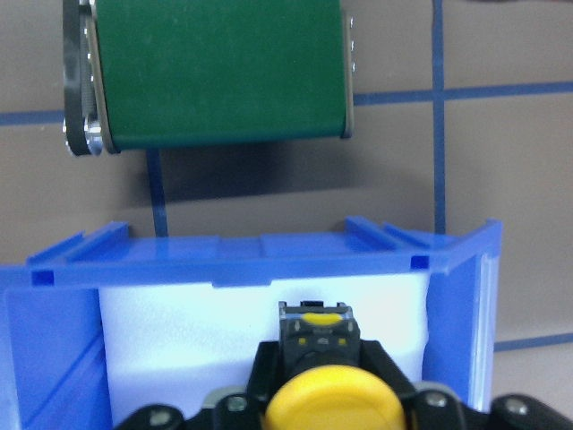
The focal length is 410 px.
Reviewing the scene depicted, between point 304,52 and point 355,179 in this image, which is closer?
point 304,52

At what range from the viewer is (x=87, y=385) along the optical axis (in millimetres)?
293

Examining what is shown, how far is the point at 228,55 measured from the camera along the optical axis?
0.256m

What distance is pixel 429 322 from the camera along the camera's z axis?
0.355 meters

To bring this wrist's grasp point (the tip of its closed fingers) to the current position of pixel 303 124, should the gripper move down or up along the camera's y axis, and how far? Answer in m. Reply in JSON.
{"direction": "up", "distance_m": 0.117}

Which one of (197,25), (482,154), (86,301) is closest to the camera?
(197,25)

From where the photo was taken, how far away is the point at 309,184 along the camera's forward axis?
0.343 metres

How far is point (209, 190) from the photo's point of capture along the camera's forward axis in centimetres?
33.4

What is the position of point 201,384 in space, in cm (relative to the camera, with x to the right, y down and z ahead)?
(-7.5, 14.4, 34.6)

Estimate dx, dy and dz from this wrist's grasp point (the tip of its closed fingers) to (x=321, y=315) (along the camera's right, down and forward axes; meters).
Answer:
(0.002, -0.016, 0.015)

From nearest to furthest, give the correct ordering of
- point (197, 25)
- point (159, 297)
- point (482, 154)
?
point (197, 25) → point (159, 297) → point (482, 154)

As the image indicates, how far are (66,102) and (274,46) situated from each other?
0.133 m

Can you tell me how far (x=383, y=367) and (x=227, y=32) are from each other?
0.212 metres

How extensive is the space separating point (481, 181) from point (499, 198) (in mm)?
23

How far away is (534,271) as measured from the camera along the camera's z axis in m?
0.376

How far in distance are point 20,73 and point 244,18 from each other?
7.19 inches

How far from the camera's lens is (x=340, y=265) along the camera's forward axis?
8.47 inches

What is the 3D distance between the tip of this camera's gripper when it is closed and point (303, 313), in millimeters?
25

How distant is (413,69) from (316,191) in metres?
0.128

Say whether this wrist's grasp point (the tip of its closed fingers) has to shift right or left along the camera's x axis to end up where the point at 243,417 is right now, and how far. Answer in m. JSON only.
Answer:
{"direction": "left", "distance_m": 0.023}

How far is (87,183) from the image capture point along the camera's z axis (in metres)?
0.322

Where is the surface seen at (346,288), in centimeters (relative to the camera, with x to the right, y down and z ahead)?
(4.6, 6.4, 34.6)

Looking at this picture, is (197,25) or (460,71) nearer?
(197,25)

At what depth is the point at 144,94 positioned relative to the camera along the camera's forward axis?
0.831ft

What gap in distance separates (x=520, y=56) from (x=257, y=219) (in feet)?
0.858

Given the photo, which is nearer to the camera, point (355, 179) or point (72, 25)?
point (72, 25)

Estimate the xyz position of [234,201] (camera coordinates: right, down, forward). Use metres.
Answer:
(-0.047, -0.009, 0.337)
